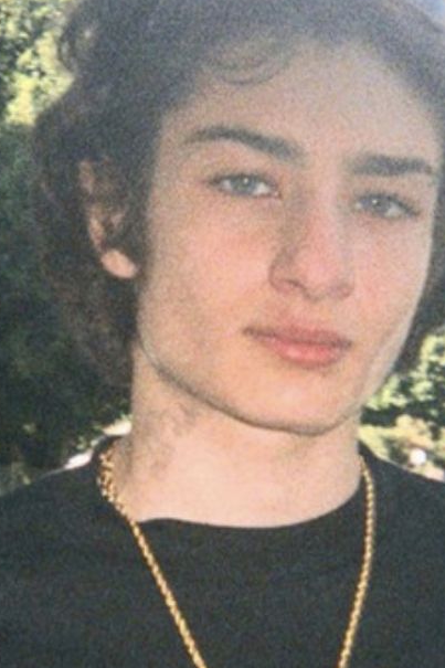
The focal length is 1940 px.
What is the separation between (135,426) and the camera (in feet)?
5.70

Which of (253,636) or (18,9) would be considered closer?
(253,636)

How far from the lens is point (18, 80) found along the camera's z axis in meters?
23.5

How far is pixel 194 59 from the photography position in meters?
1.72

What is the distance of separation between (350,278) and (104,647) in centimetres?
37

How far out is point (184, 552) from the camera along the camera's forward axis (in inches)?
64.4

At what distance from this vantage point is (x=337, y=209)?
1633 mm

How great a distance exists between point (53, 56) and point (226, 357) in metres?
0.54

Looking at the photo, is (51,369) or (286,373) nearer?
(286,373)

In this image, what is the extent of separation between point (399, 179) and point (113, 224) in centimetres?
29

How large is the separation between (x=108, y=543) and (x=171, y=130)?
37cm

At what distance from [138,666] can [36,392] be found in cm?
2275

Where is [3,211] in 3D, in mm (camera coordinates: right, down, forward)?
(-2521, -1413, 22440)

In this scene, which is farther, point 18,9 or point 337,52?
point 18,9

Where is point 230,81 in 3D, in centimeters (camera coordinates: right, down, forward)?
(1, -22, 168)

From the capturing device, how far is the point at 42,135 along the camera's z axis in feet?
6.67

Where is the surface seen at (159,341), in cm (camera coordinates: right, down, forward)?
(-6, 1, 170)

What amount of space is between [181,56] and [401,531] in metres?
0.46

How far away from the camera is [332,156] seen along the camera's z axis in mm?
1638

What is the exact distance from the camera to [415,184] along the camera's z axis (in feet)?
5.58

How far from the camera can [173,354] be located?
66.3 inches
